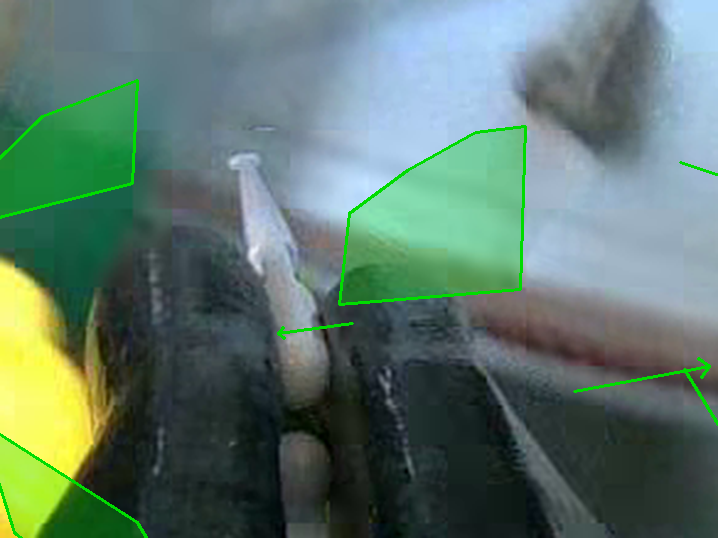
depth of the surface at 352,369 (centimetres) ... 8.2
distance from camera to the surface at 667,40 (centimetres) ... 53.7
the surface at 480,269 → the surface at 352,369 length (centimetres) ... 50.4
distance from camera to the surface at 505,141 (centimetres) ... 54.6
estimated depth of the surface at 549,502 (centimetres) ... 6.8
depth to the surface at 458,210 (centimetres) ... 55.9
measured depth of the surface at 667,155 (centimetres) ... 57.2
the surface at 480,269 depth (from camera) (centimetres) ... 58.1
